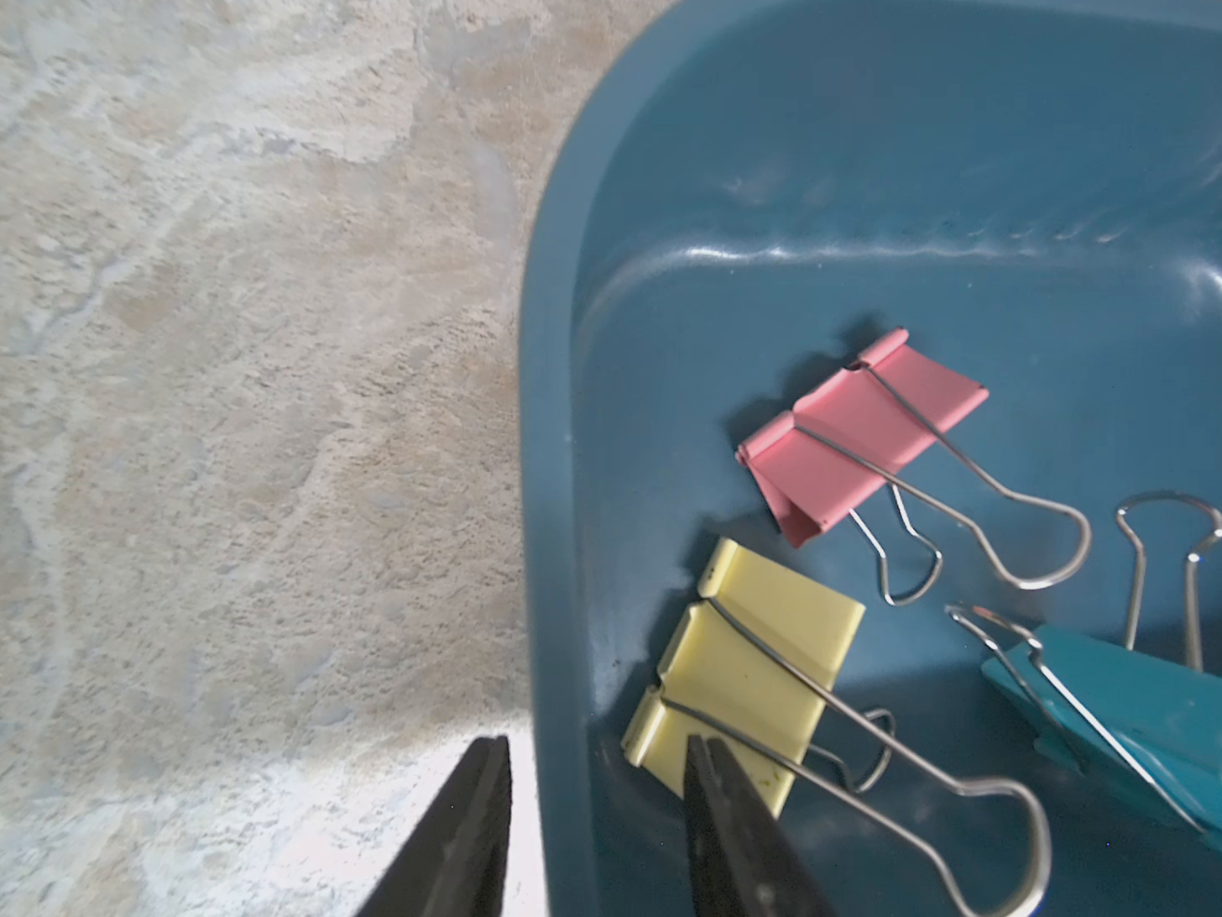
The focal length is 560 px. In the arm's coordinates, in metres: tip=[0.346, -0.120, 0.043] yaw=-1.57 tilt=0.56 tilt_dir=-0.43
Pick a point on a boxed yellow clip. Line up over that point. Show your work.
Boxed yellow clip: pixel (752, 667)
Spot straight below the gripper: (583, 677)
Gap right in the picture: about 0.033 m
Gap up in the picture: about 0.003 m
Picture right, in the arm's axes = (cos(yaw), sin(yaw)) = (cos(-1.57), sin(-1.57)) = (0.001, -1.000)
Picture up, in the arm's axes = (-sin(yaw), cos(yaw)) = (1.000, 0.001)
Move = gap right * picture right + gap up * picture up = 0.033 * (0.001, -1.000) + 0.003 * (1.000, 0.001) = (0.003, -0.033) m
New position = tip + move = (0.346, -0.120) + (0.003, -0.033) = (0.349, -0.153) m
Distance to move = sqrt(0.003^2 + (-0.033)^2) = 0.033 m
Lined up already (within 0.02 m)? 0.033 >= 0.02, so no
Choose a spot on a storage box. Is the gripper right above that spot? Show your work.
Storage box: pixel (953, 129)
Spot straight below the gripper: (583, 677)
Gap right in the picture: about 0.065 m
Gap up in the picture: about 0.102 m
Picture right, in the arm's axes = (cos(yaw), sin(yaw)) = (cos(-1.57), sin(-1.57)) = (0.001, -1.000)
Picture up, in the arm's axes = (-sin(yaw), cos(yaw)) = (1.000, 0.001)
Move = gap right * picture right + gap up * picture up = 0.065 * (0.001, -1.000) + 0.102 * (1.000, 0.001) = (0.102, -0.065) m
New position = tip + move = (0.346, -0.120) + (0.102, -0.065) = (0.448, -0.185) m
Distance to move = sqrt(0.102^2 + (-0.065)^2) = 0.121 m
Lined up (within 0.02 m)? 0.121 >= 0.02, so no
